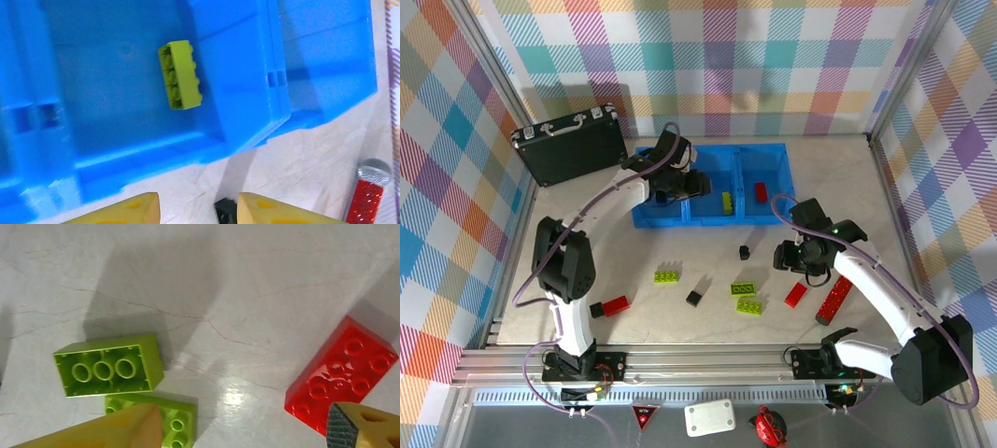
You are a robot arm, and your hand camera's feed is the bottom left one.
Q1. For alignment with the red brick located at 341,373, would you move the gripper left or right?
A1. right

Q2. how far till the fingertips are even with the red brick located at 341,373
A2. 71 millimeters

